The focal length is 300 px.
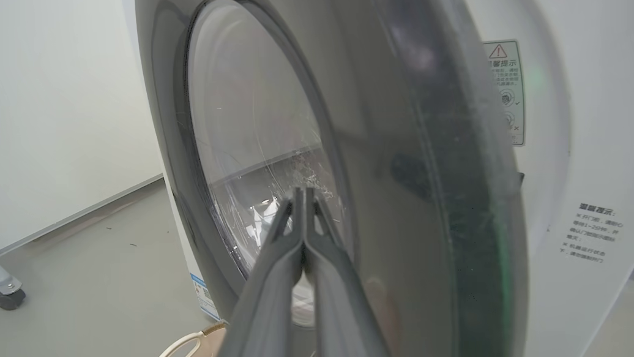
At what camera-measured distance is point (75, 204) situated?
909mm

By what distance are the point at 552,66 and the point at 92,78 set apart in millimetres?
1080

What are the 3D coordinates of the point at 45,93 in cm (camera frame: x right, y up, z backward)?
(-74.3, 23.2, -74.0)

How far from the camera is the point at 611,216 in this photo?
192mm

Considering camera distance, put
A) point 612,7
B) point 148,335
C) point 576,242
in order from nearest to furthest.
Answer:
point 612,7 < point 576,242 < point 148,335

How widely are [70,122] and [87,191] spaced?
244 millimetres

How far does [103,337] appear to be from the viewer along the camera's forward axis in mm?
575

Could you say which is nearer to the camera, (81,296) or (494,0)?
(494,0)

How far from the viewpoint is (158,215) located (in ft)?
3.161

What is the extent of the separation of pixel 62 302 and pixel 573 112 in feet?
3.013

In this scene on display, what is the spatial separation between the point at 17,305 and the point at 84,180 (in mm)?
424

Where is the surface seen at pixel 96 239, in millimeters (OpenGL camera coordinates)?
(-652, -182, -837)

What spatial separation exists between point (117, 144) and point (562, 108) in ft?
3.812

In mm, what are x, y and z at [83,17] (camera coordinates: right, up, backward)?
(-661, 456, -767)

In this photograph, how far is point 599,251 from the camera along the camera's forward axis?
0.665 feet

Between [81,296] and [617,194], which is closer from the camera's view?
[617,194]

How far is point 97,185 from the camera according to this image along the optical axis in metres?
0.962

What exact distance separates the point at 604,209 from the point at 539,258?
0.170 feet

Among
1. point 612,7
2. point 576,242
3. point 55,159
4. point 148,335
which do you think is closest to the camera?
point 612,7

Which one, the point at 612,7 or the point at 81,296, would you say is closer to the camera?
the point at 612,7

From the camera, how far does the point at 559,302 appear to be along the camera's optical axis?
0.227 meters

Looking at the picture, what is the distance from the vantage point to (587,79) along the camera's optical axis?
0.170m

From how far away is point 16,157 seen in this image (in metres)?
0.720
